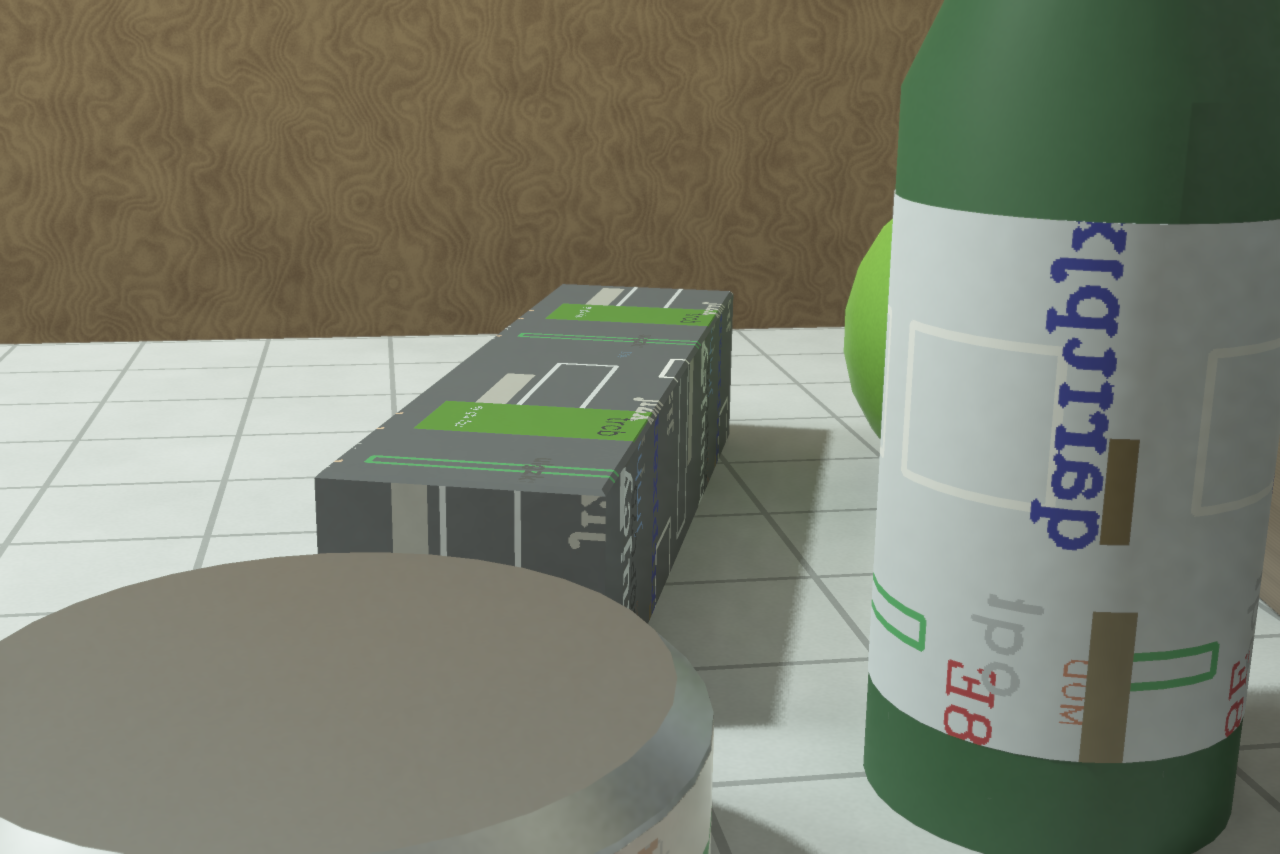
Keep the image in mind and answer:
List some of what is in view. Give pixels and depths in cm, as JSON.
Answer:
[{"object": "box", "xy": [553, 445], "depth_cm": 24.4}]

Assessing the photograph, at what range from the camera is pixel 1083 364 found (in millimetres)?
179

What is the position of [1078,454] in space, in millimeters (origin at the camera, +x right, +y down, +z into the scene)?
(52, 3, 182)

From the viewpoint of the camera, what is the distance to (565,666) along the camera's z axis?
0.17 metres

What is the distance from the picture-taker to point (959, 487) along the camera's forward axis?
0.19 meters

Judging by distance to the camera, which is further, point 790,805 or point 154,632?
point 790,805

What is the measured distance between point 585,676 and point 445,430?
0.09 m

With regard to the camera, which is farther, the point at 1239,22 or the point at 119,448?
the point at 119,448

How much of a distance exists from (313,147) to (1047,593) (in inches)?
18.85

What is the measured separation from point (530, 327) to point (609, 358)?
35mm

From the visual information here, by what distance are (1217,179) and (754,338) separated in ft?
1.12

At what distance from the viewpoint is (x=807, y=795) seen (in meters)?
0.21

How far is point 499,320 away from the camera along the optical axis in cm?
64.2

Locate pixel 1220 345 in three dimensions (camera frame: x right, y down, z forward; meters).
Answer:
(0.068, -0.009, 0.179)

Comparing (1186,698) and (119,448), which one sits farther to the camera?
(119,448)

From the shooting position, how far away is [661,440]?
27.4cm

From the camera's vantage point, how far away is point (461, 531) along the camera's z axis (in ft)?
0.74

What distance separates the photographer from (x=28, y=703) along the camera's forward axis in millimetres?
158
